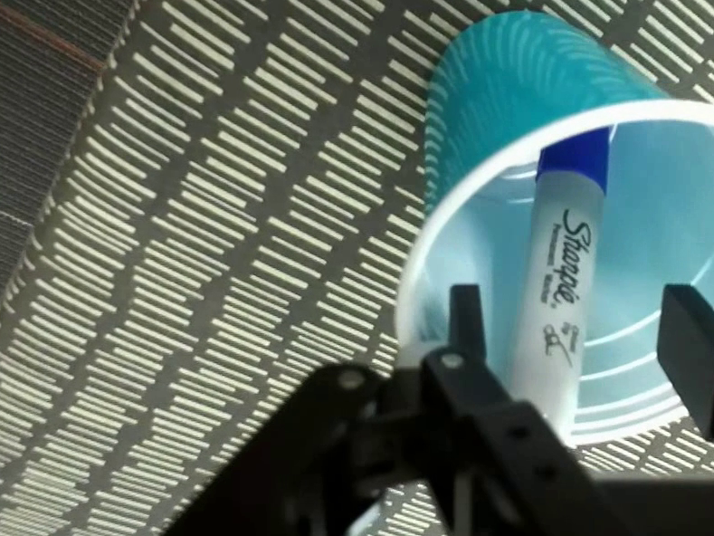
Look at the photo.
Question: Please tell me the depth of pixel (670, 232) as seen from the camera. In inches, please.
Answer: It's roughly 7.1 in from the lens.

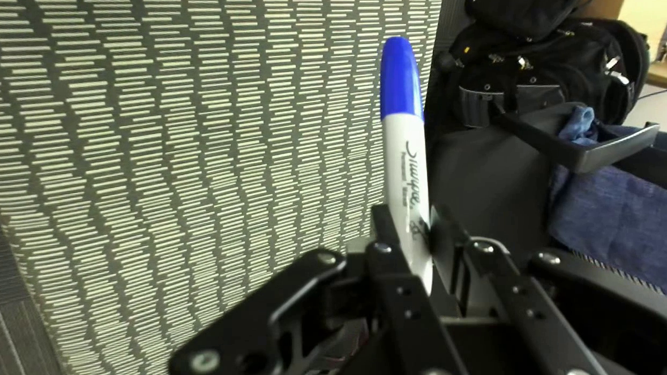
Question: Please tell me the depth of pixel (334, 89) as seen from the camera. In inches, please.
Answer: It's roughly 17.5 in from the lens.

